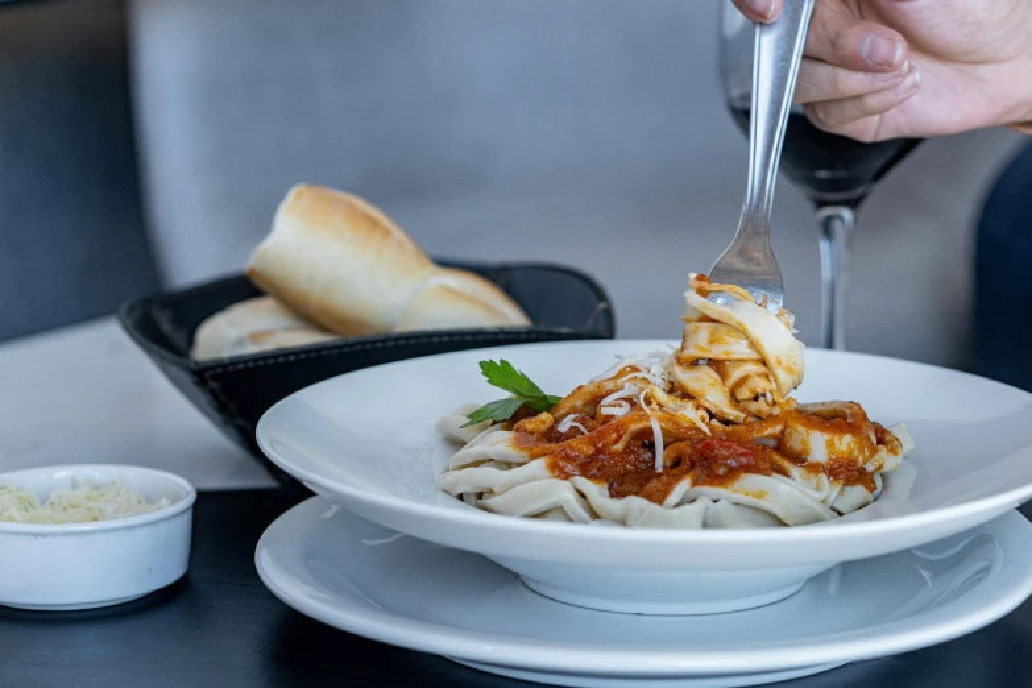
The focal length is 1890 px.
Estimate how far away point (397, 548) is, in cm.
65.0
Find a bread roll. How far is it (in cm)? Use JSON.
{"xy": [365, 272], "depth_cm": 84.8}
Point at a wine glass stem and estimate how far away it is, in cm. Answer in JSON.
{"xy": [834, 272], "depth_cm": 91.0}
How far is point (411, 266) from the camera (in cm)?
86.2
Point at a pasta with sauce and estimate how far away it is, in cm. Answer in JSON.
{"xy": [683, 436], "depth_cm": 63.3}
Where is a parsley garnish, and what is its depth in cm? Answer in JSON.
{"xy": [513, 388], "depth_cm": 67.3}
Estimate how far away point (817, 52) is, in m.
0.821
